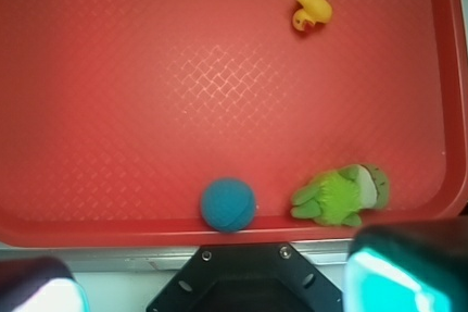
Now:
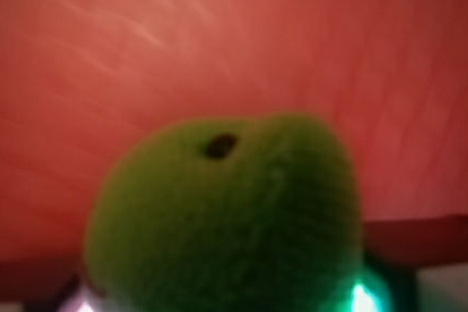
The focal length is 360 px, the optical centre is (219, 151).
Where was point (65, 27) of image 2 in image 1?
[274, 92]
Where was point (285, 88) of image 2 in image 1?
[326, 129]
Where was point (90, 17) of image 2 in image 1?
[282, 92]
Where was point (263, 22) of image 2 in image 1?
[326, 109]
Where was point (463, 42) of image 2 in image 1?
[382, 134]
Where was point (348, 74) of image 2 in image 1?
[345, 131]
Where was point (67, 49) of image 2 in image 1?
[273, 97]
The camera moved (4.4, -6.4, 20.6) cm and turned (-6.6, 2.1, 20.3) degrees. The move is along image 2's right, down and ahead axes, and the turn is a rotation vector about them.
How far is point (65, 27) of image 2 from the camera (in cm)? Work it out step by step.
Same point in image 1: (274, 92)
Lens distortion: small
With the camera's turn undone = (274, 92) rotated by (6.6, -2.1, -20.3) degrees = (230, 36)
Disparity in x = 230 - 65 = 165 px
Pixels from centre = 230 - 219 = 11 px
Depth = (focal length × move right - pixels from centre × move ahead) / disparity = (360 × 4.4 - 11 × 20.6) / 165 = (1584 - 226.6) / 165 = 1357.4 / 165 = 8.2 cm
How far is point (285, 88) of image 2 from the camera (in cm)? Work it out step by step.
Same point in image 1: (326, 129)
Lens distortion: small
With the camera's turn undone = (326, 129) rotated by (6.6, -2.1, -20.3) degrees = (292, 54)
Disparity in y = 54 - 88 = -34 px
Pixels from centre = 54 - 151 = -97 px
Depth = (focal length × move down - pixels from centre × move ahead) / disparity = (360 × (-6.4) - (-97) × 20.6) / (-34) = (-2304 - (-1998.2)) / (-34) = -305.8 / (-34) = 9.0 cm
